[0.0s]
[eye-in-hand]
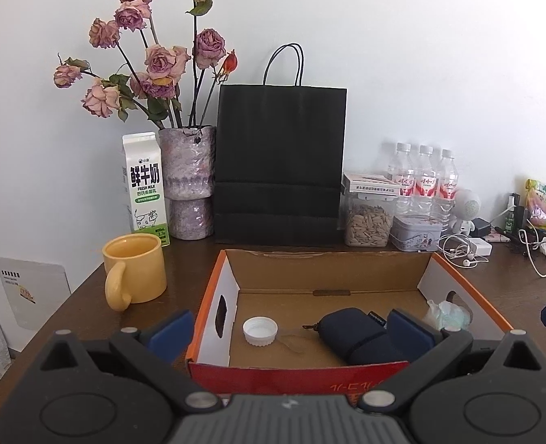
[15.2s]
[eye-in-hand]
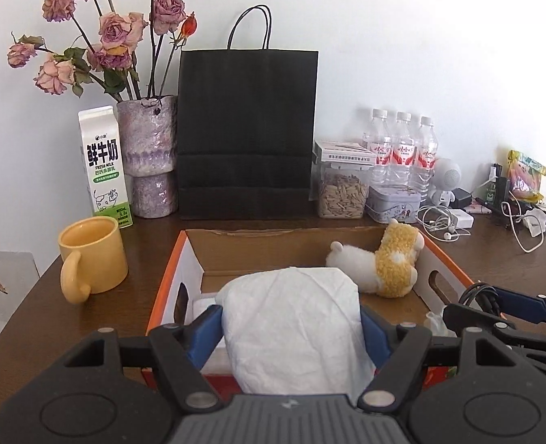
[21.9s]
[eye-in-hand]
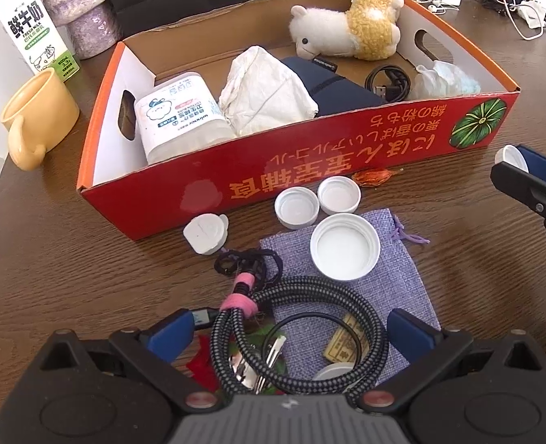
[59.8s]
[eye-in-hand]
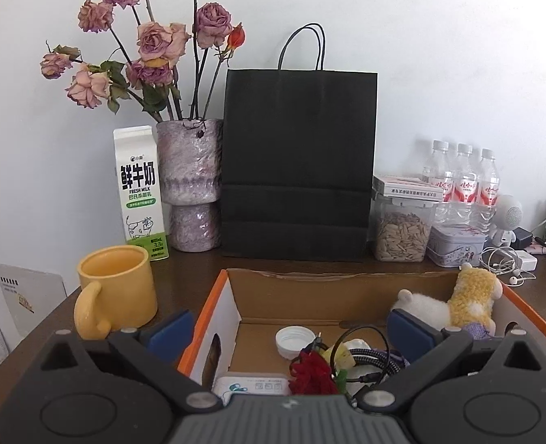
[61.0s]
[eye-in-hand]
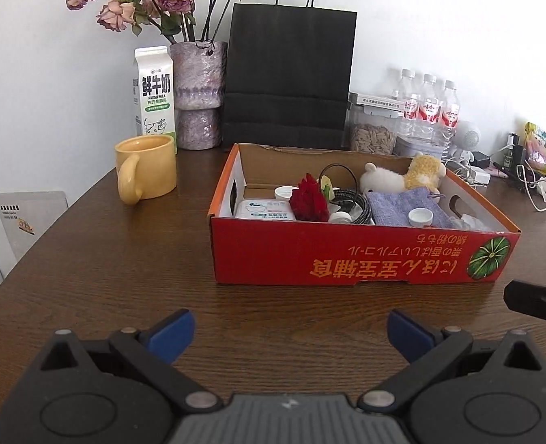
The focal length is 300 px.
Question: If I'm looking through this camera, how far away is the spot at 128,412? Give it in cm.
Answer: 4.9 cm

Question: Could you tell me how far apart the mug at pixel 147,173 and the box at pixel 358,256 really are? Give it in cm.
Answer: 30.8 cm

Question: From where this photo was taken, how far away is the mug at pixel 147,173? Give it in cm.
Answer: 40.2 cm

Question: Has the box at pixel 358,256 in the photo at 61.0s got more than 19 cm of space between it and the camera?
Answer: yes

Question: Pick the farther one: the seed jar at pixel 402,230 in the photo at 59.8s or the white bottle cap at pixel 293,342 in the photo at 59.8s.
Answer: the seed jar

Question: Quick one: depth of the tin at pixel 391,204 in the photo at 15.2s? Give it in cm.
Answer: 58.0 cm

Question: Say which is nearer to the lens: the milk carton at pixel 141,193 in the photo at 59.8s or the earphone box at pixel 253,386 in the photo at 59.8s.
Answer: the earphone box

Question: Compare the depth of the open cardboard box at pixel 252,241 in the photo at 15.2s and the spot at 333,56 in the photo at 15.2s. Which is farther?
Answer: the spot at 333,56 in the photo at 15.2s

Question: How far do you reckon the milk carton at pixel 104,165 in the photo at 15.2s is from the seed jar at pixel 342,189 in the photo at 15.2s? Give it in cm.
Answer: 45.1 cm

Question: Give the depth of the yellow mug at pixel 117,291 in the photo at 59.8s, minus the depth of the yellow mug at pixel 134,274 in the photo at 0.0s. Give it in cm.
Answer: -9.1 cm

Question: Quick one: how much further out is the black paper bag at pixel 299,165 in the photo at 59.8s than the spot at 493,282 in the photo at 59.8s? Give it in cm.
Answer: 22.7 cm

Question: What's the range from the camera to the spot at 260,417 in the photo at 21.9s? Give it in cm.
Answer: 5.1 cm

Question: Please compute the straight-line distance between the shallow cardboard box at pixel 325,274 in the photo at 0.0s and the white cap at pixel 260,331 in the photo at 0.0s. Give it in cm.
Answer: 14.6 cm

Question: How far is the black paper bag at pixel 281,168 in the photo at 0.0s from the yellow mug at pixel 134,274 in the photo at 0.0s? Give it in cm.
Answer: 34.1 cm

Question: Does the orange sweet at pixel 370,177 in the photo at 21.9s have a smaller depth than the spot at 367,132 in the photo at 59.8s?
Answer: yes

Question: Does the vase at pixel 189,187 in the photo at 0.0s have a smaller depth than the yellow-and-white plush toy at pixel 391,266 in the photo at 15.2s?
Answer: no

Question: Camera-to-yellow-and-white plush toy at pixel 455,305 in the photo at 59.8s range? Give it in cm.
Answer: 26.7 cm

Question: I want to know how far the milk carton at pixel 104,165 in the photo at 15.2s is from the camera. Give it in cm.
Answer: 48.2 cm

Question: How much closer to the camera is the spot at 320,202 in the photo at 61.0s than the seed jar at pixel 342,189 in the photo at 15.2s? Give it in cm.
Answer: 28.0 cm

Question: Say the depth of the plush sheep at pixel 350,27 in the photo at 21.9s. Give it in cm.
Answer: 25.9 cm

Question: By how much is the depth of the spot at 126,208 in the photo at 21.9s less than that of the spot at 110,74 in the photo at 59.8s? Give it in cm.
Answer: 22.3 cm

